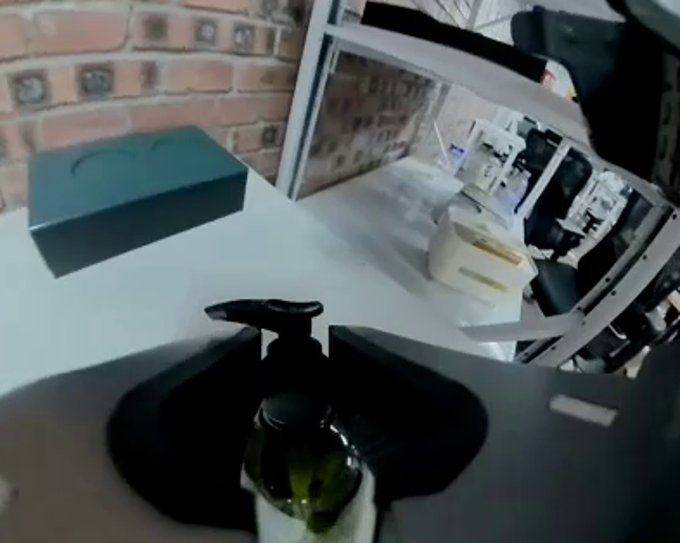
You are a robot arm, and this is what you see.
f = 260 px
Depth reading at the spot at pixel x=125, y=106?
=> 21.2 centimeters.
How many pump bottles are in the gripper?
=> Just one.
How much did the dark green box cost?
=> The photo doesn't show what the box cost, so I can't tell.
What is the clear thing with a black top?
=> A pump bottle.
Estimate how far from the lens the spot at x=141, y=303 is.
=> 20.1 centimeters.
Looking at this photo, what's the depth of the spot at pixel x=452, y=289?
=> 58.3 centimeters.
